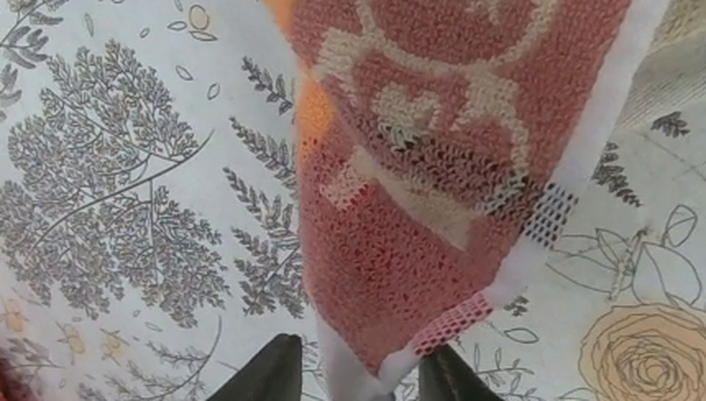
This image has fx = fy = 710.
Query: Find the depth of point (562, 355). Reply in plain English.
Result: 7.3 inches, roughly.
Query: is point (207, 275) behind point (662, 271) depth-wise
Result: yes
Query: How far would I have to move to get from point (197, 337) to point (562, 355) in a straight line? Reply in plain English.
Result: Straight line: 5.7 inches.
Query: Check whether the distance from the camera to point (186, 393) is below 19 inches.
Result: yes
Query: Point (197, 337): more than 30 inches from the lens or not?
Result: no
